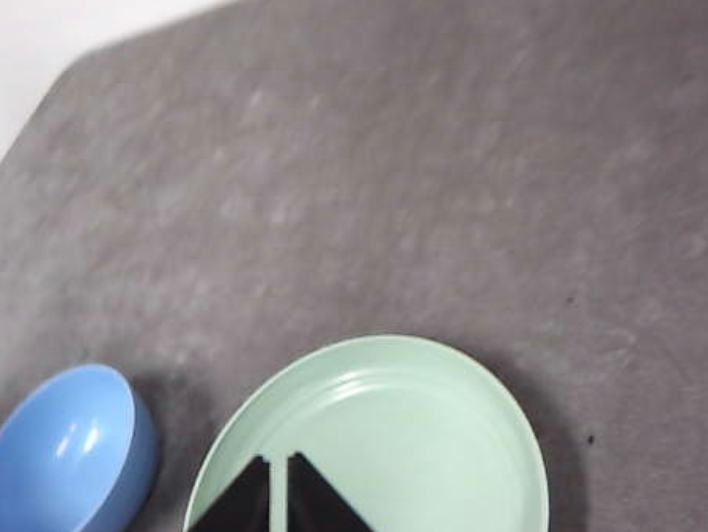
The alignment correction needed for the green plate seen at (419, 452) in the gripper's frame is 7.6 cm to the right and 13.7 cm down.
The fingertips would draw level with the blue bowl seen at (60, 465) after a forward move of 32.8 cm.
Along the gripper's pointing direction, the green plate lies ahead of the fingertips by 22.1 cm.
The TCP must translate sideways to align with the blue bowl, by 15.3 cm to the left.
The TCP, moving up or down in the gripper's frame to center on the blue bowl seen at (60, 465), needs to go 21.6 cm down.
